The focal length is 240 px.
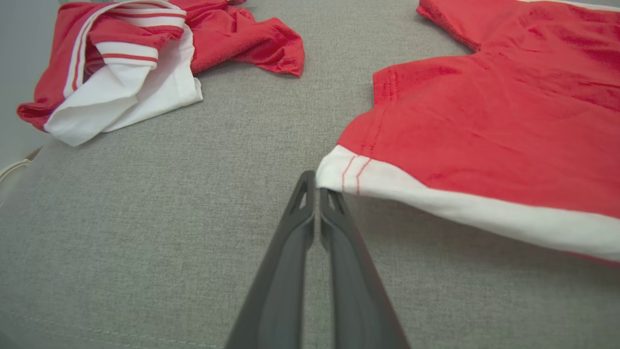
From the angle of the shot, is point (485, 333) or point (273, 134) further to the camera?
point (273, 134)

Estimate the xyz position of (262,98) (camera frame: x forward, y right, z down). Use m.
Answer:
(0.205, -0.040, -0.060)

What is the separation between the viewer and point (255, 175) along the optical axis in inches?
6.63

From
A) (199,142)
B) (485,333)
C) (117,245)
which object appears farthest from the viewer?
(199,142)

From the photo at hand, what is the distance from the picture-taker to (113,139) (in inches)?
7.69

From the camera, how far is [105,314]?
134 millimetres

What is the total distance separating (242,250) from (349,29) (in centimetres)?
24.3

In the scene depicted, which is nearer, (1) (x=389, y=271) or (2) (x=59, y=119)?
(1) (x=389, y=271)

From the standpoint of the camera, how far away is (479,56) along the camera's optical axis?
206mm

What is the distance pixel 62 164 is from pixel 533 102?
1.276 ft

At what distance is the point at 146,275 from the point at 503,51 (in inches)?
13.20

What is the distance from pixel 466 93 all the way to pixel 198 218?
21.4 centimetres

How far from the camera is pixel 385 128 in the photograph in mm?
154

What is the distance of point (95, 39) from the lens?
7.47 inches

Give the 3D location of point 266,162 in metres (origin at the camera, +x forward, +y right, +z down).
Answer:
(0.173, -0.031, -0.004)

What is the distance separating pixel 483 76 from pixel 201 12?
0.306m

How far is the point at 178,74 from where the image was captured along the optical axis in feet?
0.698

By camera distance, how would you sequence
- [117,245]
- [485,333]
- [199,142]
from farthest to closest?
[199,142], [117,245], [485,333]

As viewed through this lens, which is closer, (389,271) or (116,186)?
(389,271)

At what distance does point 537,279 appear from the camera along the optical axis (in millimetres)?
127

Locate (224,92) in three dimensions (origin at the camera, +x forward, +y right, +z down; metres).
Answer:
(0.214, -0.076, -0.068)

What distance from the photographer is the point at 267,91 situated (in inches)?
8.24

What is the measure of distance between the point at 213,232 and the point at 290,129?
0.092 metres
